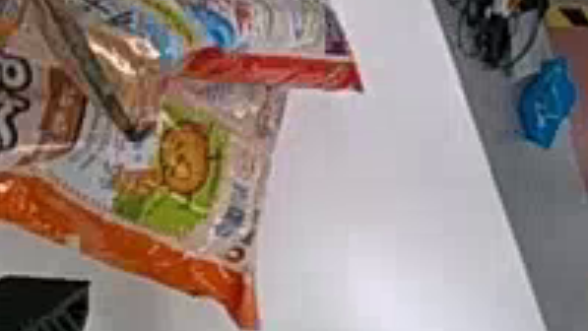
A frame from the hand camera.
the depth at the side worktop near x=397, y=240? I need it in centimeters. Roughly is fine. 60 cm
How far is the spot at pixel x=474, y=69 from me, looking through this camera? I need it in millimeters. 2073 mm
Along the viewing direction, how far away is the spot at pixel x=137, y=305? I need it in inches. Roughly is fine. 16 in
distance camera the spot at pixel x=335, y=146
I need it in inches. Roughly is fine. 20 in
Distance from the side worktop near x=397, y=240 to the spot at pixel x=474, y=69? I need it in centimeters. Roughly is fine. 160 cm
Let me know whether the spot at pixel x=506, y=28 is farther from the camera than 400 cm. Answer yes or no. no
